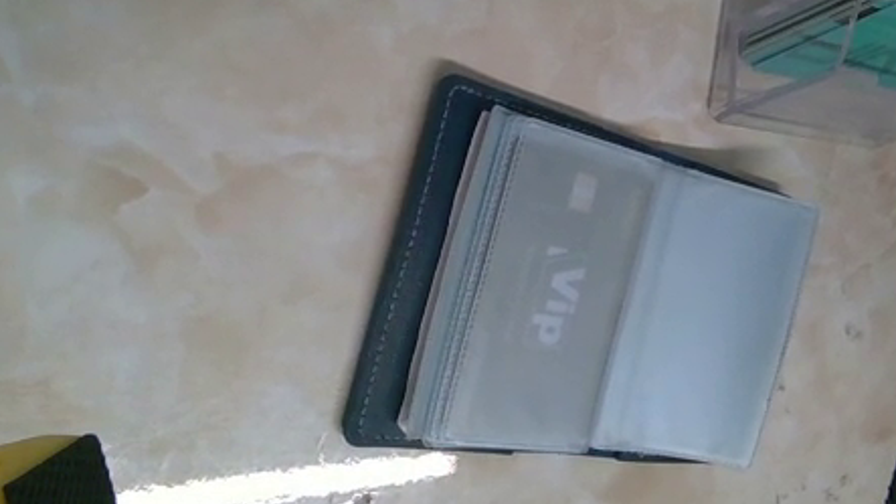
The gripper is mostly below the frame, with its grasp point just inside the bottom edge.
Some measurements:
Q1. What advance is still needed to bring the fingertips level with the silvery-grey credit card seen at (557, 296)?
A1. Around 130 millimetres to go.

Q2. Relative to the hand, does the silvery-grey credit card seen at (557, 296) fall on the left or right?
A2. My answer: right.

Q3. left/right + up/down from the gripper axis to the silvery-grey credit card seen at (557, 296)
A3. It's 17 millimetres right and 60 millimetres down in the gripper's frame.

